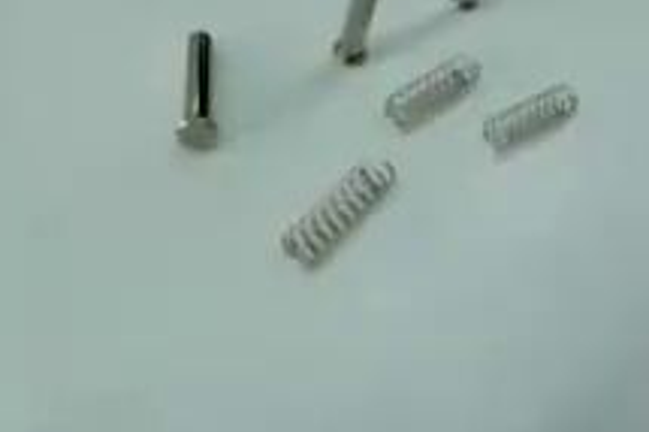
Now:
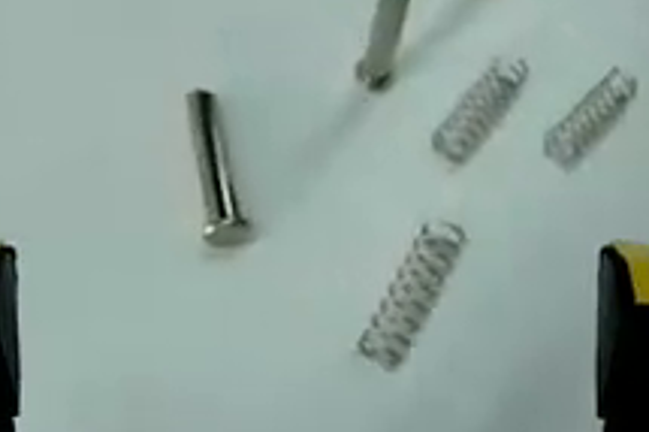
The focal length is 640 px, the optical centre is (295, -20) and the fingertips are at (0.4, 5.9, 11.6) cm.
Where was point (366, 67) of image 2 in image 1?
[343, 44]
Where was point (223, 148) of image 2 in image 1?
[211, 74]
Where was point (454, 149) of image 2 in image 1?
[401, 116]
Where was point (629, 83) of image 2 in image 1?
[571, 99]
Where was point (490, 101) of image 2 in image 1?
[443, 88]
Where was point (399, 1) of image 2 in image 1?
out of view
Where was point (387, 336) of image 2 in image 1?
[310, 242]
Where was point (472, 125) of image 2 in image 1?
[422, 100]
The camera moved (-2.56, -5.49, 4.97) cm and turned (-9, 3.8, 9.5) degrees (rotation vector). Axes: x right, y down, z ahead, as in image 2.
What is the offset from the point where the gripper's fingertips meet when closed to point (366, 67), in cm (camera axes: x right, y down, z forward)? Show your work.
In image 1: (343, 44)
Lens distortion: small
Without the rotation = (343, 44) rotated by (9, -3.8, -9.5) degrees = (302, -62)
Disparity in y = -62 - 67 = -129 px
Pixels from centre = -62 - (-20) = -42 px
Depth = (focal length * move down - pixels from centre * move ahead) / disparity = (640 * (-5.49) - (-42) * 4.97) / (-129) = (-3513.6 - (-208.74)) / (-129) = -3304.86 / (-129) = 25.6 cm
Right of the camera = (x - centre x) * depth / focal length = (366 - 295) * 25.6 / 640 = 2.8 cm
Down from the camera = (y - centre y) * depth / focal length = (67 - (-20)) * 25.6 / 640 = 3.5 cm
Offset = (right, down, depth) - fingertips = (2.8, 3.5, 25.6) - (0.4, 5.9, 11.6) = (2.4, -2.4, 14.0) cm
Between the fingers? no
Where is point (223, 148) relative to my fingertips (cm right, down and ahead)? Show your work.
In image 1: (211, 74)
Lens distortion: small
Without the rotation = (211, 74) rotated by (9, -3.8, -9.5) degrees = (177, -10)
Disparity in y = -10 - 148 = -158 px
Pixels from centre = -10 - (-20) = 10 px
Depth = (focal length * move down - pixels from centre * move ahead) / disparity = (640 * (-5.49) - 10 * 4.97) / (-158) = (-3513.6 - 49.7) / (-158) = -3563.3 / (-158) = 22.6 cm
Right of the camera ~ -2.6 cm
Down from the camera ~ 6.1 cm
Offset = (right, down, depth) - fingertips = (-2.6, 6.1, 22.6) - (0.4, 5.9, 11.6) = (-3.0, 0.2, 11.0) cm
Between the fingers? no
